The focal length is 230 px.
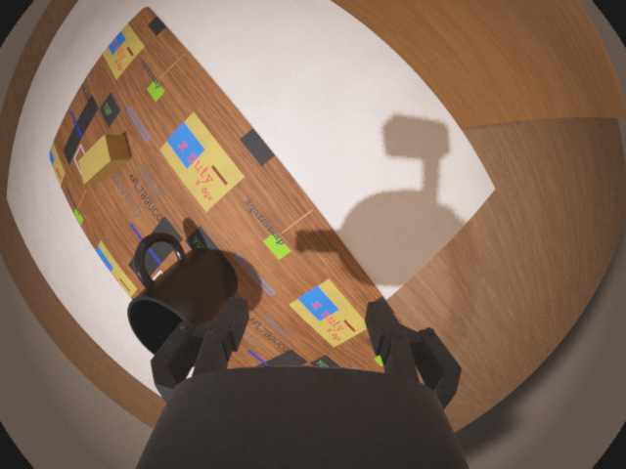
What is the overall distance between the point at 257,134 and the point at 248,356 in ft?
0.920

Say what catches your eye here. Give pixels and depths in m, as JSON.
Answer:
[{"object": "mug", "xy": [178, 291], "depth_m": 0.149}, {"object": "block", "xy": [104, 158], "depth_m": 0.159}]

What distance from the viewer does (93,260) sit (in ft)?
0.771

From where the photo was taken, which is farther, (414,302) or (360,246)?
(414,302)

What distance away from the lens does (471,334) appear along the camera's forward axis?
4.691ft

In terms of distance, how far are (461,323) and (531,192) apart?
3.690 feet

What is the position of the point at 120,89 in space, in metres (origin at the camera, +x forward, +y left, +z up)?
(0.165, 0.237, 0.179)

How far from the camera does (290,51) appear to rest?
17.1 centimetres

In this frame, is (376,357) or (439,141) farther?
(376,357)

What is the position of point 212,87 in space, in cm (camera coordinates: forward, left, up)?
(17.8, 10.0, 14.7)

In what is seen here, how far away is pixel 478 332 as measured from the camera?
143.1 centimetres

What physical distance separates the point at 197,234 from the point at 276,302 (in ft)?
0.385

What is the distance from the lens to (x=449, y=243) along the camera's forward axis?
1176mm

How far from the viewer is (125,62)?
6.03 inches

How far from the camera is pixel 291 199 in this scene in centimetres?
21.5

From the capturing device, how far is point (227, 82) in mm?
179

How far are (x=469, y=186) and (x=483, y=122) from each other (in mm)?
291

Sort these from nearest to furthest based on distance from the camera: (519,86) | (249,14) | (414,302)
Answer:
(249,14) < (519,86) < (414,302)
